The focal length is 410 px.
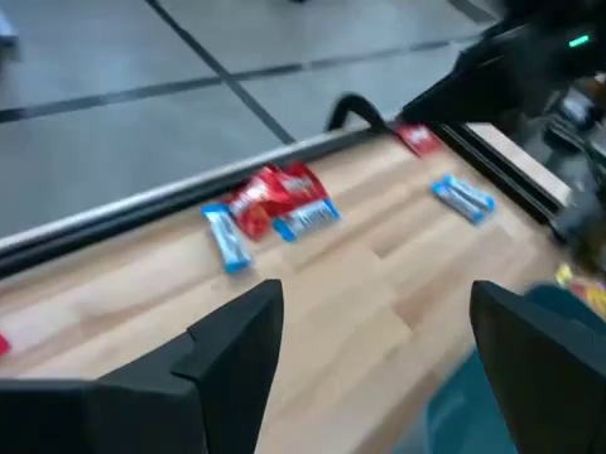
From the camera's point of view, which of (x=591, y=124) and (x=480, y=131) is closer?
(x=480, y=131)

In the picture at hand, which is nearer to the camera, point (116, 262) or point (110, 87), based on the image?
point (116, 262)

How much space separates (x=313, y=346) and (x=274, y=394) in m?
0.065

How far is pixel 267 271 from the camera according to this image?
0.481m

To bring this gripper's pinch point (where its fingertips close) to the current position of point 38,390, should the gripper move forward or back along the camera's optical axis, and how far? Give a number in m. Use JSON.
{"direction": "back", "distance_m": 0.070}

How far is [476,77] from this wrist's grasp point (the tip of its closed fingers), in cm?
23.4

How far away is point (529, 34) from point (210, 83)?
2.206m

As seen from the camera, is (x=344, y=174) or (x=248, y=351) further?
(x=344, y=174)

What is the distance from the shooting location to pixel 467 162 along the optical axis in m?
0.747

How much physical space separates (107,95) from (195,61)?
0.582 m

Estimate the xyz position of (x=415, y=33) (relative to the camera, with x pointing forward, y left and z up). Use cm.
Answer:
(358.2, -101.8, 174.0)

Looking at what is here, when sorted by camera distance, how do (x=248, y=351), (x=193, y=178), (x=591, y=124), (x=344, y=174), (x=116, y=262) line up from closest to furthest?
(x=248, y=351)
(x=116, y=262)
(x=193, y=178)
(x=344, y=174)
(x=591, y=124)

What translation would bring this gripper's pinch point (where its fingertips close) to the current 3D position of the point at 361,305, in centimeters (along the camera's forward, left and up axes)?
(37.4, -4.9, -7.4)

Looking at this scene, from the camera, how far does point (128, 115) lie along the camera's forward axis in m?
1.906

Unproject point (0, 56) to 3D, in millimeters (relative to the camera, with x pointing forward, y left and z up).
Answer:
(1942, 1324, 755)

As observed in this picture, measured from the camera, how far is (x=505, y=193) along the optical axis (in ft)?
2.344

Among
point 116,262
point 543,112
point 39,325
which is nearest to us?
point 543,112

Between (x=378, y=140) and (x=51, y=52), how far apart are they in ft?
6.557

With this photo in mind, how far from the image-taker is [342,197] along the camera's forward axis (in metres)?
0.594

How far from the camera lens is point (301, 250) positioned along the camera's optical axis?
51.3cm

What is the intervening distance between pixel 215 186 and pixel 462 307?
35.5 centimetres

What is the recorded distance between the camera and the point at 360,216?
1.896 feet

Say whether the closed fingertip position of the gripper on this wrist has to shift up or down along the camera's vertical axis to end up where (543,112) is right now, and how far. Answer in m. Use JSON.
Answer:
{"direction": "up", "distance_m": 0.091}

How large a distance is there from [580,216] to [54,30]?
2.478 m

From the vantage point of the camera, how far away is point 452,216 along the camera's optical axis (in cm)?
63.3

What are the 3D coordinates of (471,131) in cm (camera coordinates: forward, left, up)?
(78.9, -33.8, 19.1)

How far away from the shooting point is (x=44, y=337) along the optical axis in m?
0.380
